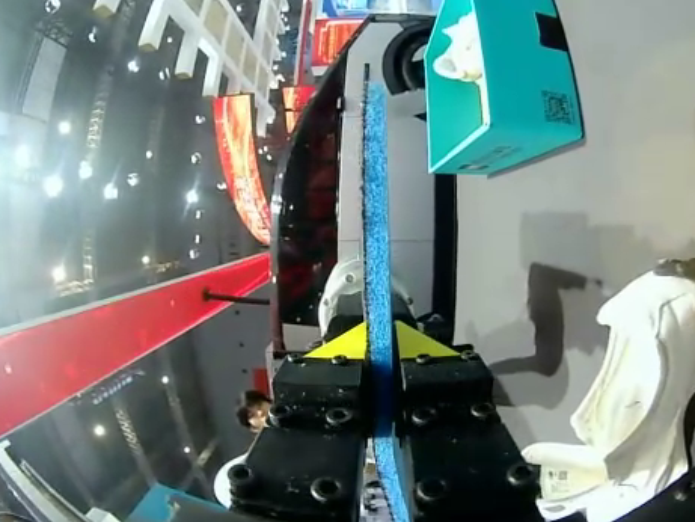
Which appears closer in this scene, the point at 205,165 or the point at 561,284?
the point at 561,284

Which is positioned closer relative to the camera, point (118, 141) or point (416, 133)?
point (416, 133)

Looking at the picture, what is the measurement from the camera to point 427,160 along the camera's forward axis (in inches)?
99.31

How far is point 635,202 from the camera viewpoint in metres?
0.22

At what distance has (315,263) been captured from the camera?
276.0 centimetres

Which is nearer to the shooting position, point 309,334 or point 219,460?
point 309,334

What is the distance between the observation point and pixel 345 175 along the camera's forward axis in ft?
8.40

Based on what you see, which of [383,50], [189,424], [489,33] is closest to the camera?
[489,33]

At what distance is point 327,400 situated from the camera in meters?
0.08

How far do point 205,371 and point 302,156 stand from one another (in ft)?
19.66

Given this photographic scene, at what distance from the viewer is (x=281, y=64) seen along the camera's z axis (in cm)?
618.7

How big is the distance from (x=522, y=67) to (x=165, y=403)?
734.7 centimetres

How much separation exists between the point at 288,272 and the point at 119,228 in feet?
13.07

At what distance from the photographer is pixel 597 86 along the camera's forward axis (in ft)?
0.81

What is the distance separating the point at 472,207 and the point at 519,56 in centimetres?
52.4

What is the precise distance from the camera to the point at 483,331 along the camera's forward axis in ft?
2.37

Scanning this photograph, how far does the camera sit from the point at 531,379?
462mm

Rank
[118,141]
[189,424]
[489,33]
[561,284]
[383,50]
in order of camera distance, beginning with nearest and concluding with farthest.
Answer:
1. [489,33]
2. [561,284]
3. [383,50]
4. [118,141]
5. [189,424]

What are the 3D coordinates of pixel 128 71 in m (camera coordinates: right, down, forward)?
(-4.052, -3.069, 3.958)

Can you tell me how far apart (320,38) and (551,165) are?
6953 millimetres

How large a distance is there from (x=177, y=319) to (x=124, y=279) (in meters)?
1.43

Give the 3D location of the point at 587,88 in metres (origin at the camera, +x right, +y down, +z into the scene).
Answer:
(0.293, -0.201, 0.266)

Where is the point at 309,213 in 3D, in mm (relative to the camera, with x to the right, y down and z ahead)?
(-323, -398, 2688)
